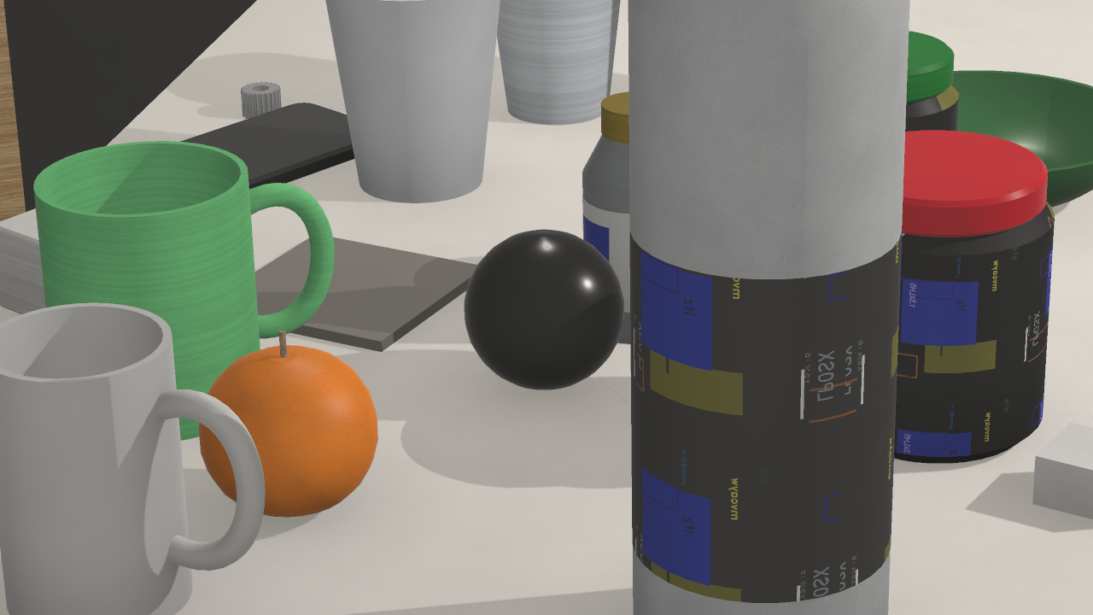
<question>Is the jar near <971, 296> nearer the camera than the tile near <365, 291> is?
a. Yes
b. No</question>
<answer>a</answer>
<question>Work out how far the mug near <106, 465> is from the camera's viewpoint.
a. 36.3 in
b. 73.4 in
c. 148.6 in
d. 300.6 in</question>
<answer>a</answer>
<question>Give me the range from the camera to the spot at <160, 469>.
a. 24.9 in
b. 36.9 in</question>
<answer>b</answer>
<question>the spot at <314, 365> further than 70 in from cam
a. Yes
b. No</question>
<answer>b</answer>
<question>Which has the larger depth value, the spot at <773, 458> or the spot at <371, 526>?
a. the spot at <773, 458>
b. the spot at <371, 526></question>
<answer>b</answer>
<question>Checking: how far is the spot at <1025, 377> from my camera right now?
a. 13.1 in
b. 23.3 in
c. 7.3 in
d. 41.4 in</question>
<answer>d</answer>
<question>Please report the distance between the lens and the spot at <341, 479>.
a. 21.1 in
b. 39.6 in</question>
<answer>b</answer>
